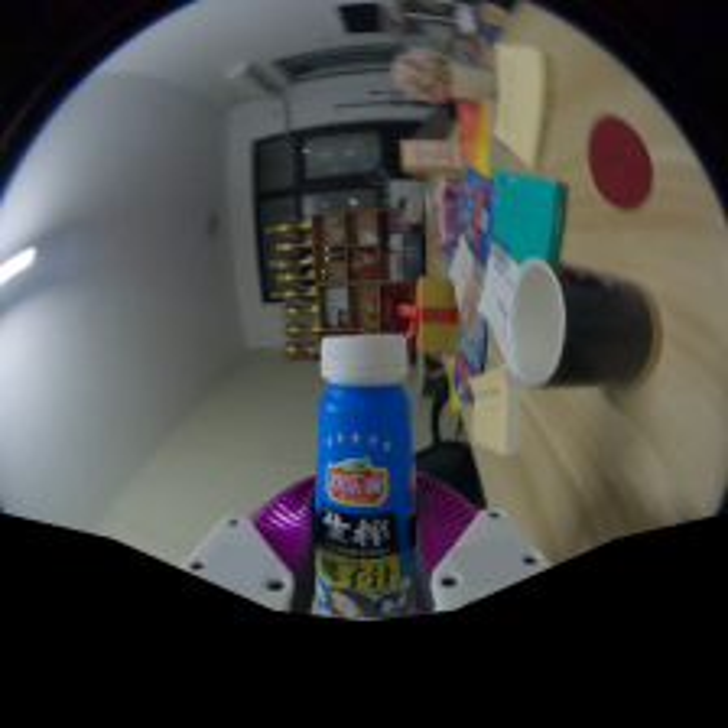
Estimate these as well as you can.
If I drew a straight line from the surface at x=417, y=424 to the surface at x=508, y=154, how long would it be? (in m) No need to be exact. 2.3 m
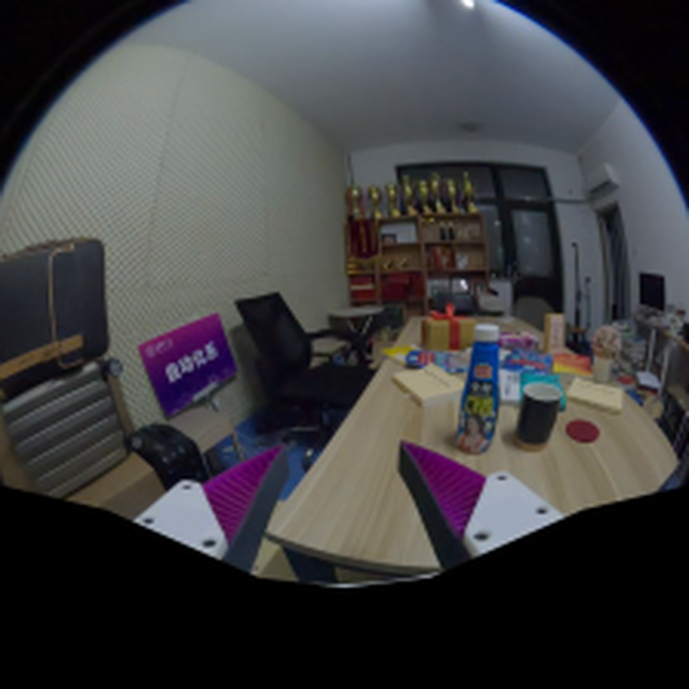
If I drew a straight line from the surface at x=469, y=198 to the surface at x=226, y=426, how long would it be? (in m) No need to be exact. 3.4 m
